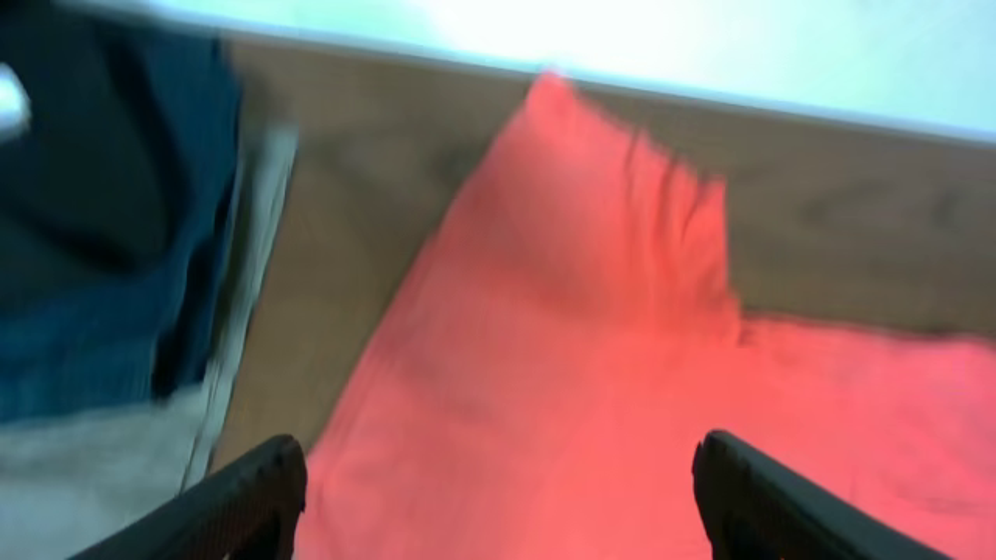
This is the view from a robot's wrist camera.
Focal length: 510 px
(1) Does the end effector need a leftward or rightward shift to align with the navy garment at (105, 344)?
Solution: left
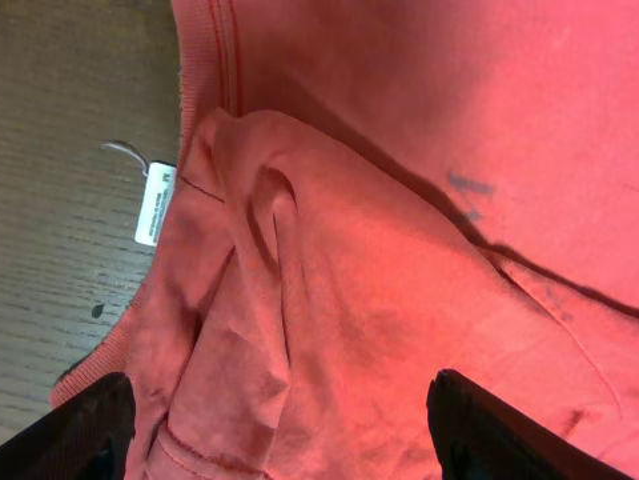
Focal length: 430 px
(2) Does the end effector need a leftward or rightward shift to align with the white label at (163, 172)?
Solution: left
